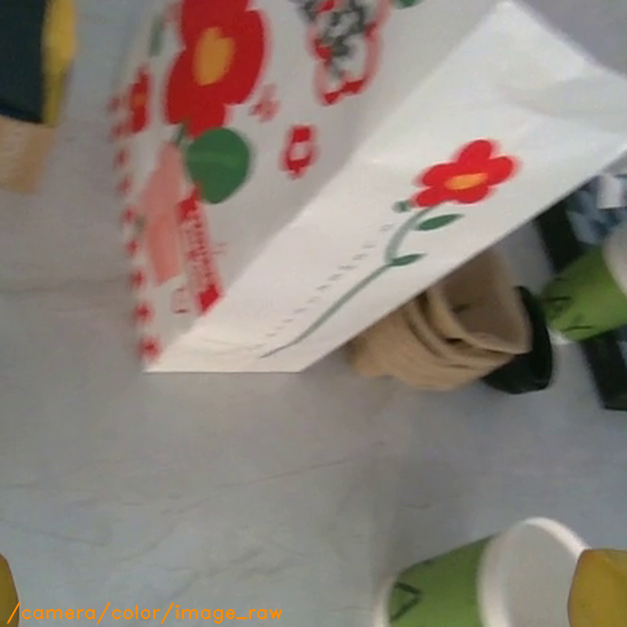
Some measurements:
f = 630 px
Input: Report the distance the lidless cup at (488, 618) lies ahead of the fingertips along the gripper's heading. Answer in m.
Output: 0.144 meters
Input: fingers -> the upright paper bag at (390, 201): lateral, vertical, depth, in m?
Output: 0.041 meters to the right, then 0.015 meters up, then 0.179 meters forward
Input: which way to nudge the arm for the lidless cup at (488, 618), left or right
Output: Right
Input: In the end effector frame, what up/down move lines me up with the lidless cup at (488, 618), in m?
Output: 0.175 meters down
